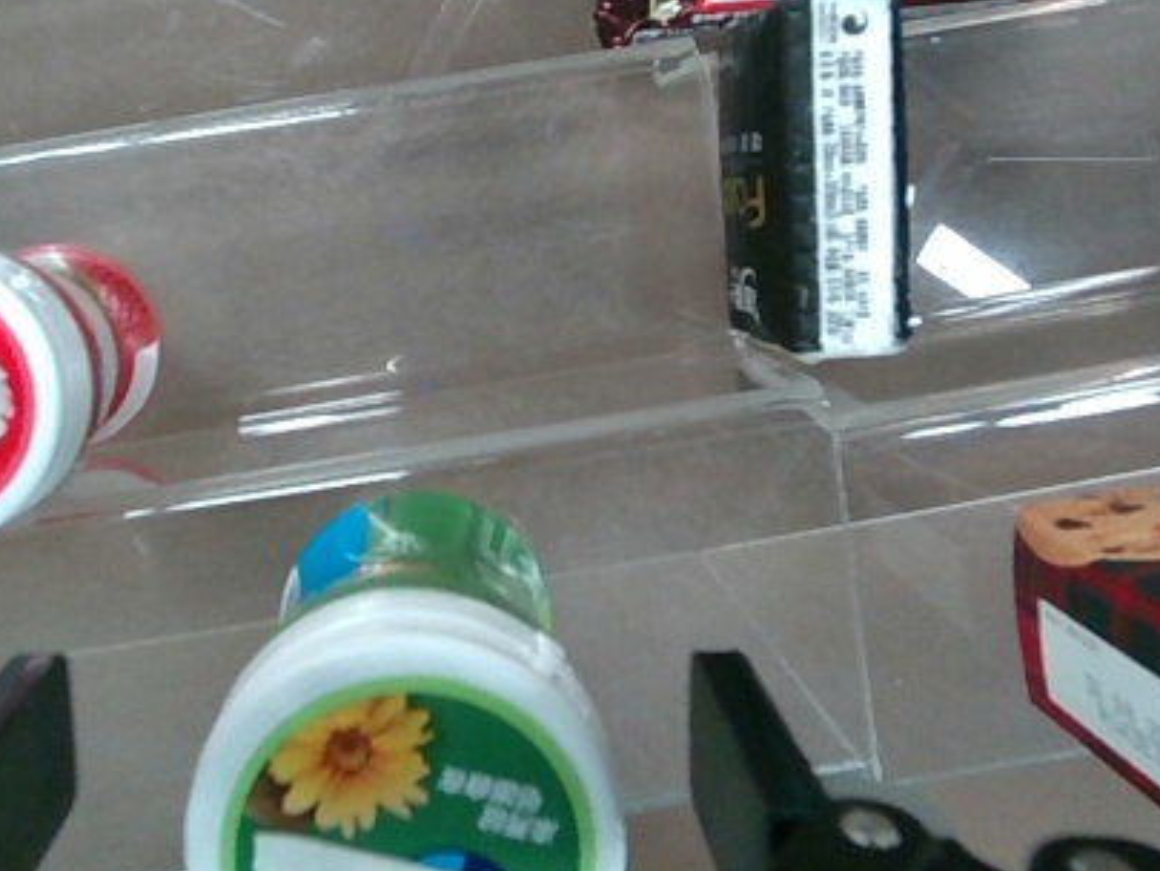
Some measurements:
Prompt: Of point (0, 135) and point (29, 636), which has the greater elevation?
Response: Point (29, 636).

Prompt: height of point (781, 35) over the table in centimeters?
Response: 14.1 centimetres.

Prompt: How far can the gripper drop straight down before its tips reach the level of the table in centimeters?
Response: 21.3 centimetres.

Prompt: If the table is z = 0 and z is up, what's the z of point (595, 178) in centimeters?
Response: 5.7 centimetres.

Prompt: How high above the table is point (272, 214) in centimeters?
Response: 4.1 centimetres.

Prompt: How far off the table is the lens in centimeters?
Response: 36.5 centimetres.

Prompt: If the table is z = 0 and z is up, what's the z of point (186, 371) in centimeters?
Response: 3.2 centimetres.

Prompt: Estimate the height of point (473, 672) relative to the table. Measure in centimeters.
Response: 23.6 centimetres.

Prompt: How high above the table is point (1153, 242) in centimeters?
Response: 4.1 centimetres.

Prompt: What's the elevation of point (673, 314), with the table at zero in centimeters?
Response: 5.2 centimetres.

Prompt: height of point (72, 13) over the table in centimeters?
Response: 0.0 centimetres.

